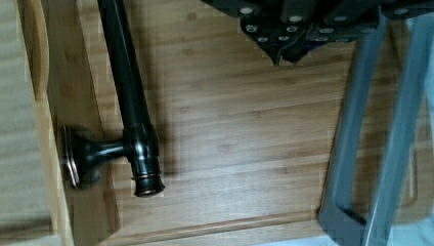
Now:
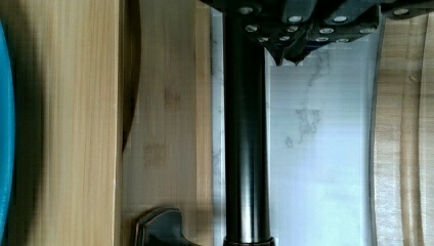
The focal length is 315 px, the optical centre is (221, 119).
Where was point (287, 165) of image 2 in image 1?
out of view
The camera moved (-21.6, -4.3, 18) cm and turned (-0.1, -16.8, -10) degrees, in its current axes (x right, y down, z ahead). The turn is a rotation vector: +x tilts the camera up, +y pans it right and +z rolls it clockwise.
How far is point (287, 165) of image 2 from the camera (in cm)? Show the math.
In image 1: out of view, so can't triangulate
Estimated depth ~ 21.7 cm
